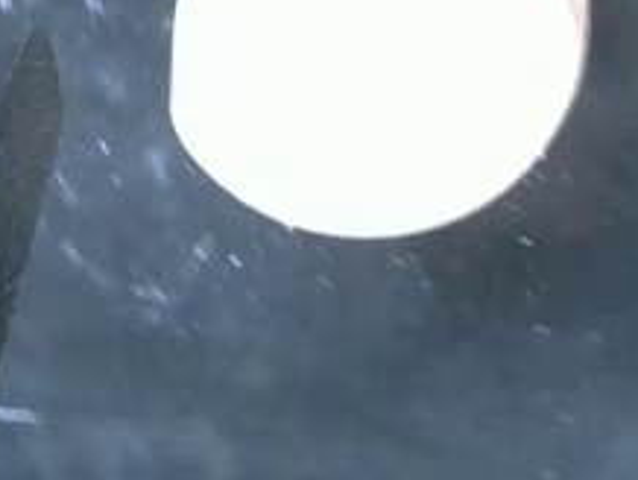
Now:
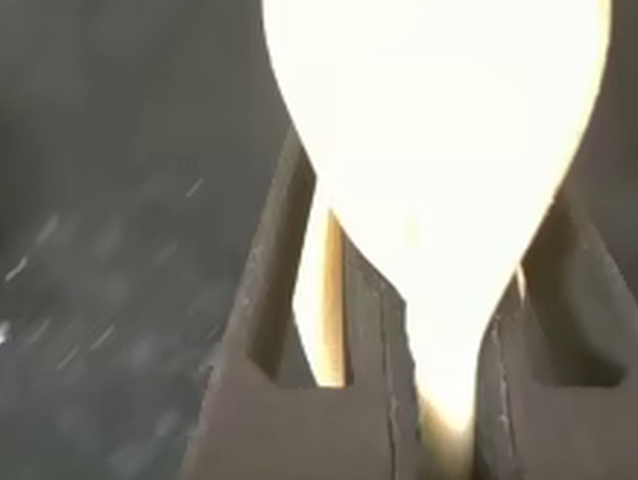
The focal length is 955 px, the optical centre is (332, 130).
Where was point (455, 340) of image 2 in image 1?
out of view
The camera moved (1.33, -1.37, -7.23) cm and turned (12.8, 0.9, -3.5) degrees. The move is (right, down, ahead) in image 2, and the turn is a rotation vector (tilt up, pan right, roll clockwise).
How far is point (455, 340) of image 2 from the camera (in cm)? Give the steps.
Same point in image 1: out of view, so can't triangulate
Depth by eye ≈ 8.6 cm
